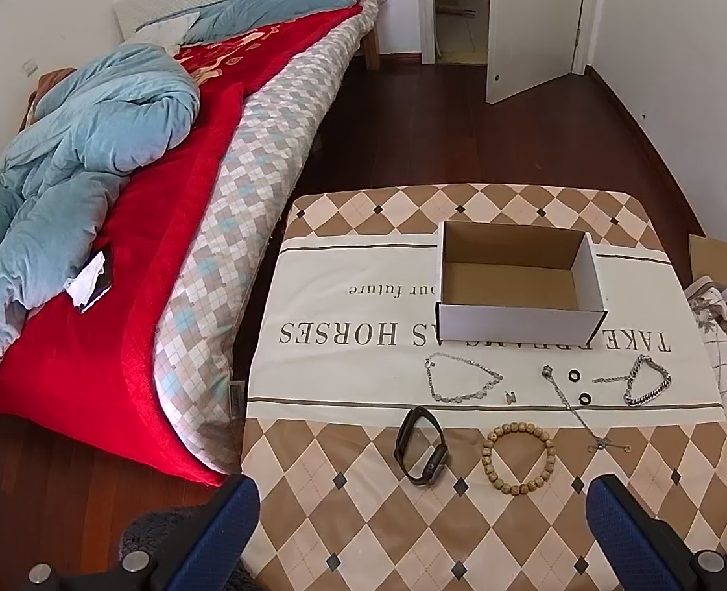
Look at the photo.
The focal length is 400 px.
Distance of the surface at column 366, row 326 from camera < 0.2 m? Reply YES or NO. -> NO.
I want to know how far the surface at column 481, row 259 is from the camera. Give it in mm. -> 495 mm.
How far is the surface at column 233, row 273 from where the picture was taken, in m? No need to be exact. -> 0.58 m.
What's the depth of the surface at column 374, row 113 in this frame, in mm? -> 1693 mm.
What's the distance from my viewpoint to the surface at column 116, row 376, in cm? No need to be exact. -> 46 cm.
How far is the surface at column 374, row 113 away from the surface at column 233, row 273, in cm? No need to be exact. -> 138 cm.
